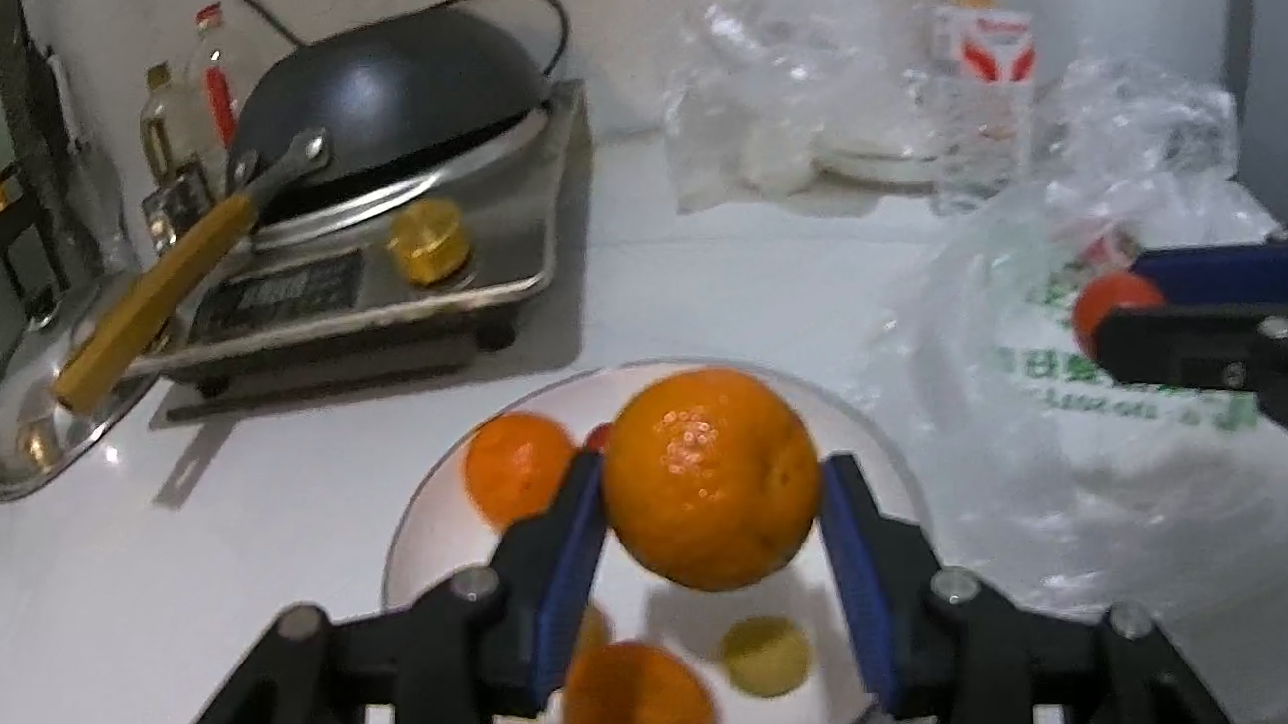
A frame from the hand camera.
Jaw opening for the orange at column 711, row 463 (centimeters)? Say it as you would aloud.
four centimetres
If you measured straight from the slippery printed plastic bag at column 1080, row 490 to the orange at column 711, row 463 with a ruler, what would you get (centimeters)? Say it as you would aloud.
nineteen centimetres
How far is the slippery printed plastic bag at column 1080, row 490 from where the picture was taken (centimeters)? Say it as you would aloud.
twenty centimetres
